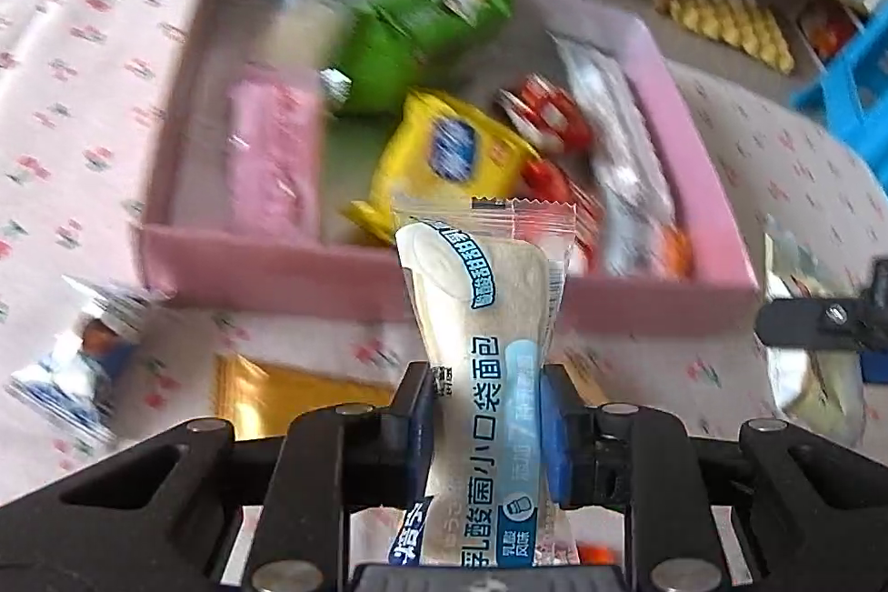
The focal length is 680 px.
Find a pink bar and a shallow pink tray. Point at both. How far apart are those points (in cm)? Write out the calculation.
Pink bar: pixel (274, 160), depth ≈ 24.2 cm
Shallow pink tray: pixel (340, 276), depth ≈ 22.4 cm
Difference across the image ≈ 5.1 cm
Depth difference = 24.2 − 22.4 = 1.8 cm
Straight-line distance = √(difference across the image² + depth difference²) = √(5.1² + 1.8²) = 5.4 cm
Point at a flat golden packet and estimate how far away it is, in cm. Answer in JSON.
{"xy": [292, 392], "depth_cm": 21.2}
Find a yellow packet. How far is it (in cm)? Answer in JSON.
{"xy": [446, 160], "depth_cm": 27.9}
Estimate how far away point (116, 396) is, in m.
0.198
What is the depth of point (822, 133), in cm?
48.8
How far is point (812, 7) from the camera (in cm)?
140.1
